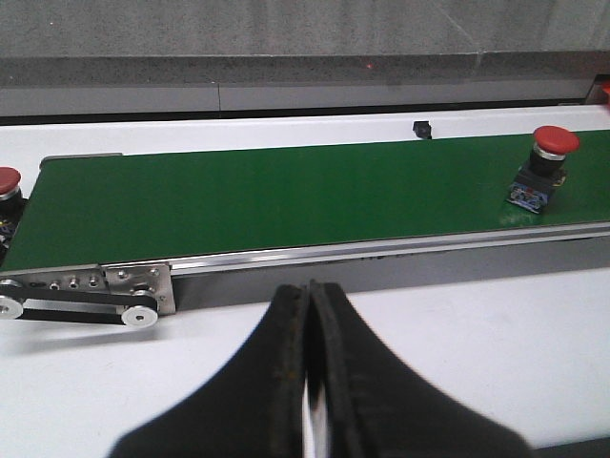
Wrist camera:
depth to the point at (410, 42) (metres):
0.676
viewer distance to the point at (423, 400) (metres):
0.068
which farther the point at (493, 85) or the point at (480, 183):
point at (493, 85)
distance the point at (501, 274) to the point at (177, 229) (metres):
0.323
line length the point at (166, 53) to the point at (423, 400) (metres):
0.613
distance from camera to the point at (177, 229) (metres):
0.408
